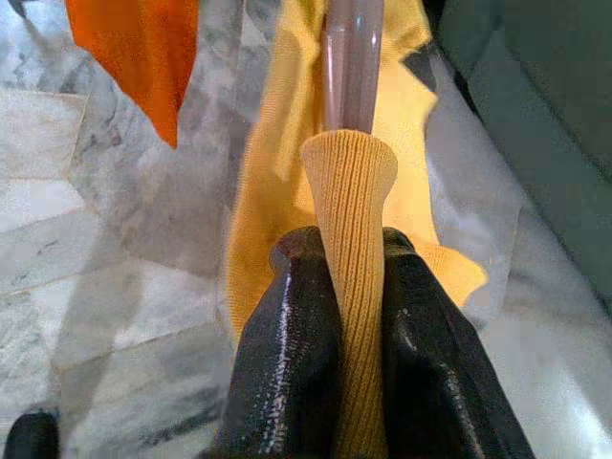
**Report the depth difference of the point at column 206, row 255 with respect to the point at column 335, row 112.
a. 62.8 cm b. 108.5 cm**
a

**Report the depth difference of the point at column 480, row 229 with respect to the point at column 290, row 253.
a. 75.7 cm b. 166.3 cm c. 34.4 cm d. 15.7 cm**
a

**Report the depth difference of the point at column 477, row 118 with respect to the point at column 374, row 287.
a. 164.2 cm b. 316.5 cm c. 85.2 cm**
c

